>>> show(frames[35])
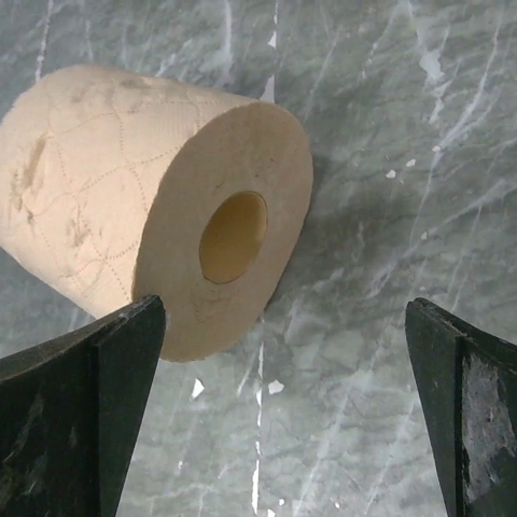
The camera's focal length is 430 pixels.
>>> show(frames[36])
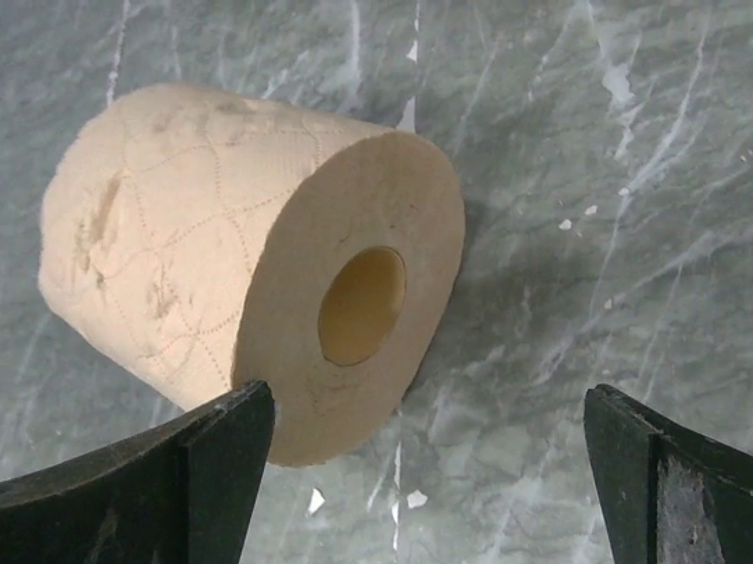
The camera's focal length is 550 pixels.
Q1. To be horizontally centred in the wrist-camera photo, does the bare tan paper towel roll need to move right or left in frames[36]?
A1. Right

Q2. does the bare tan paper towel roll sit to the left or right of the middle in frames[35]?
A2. Left

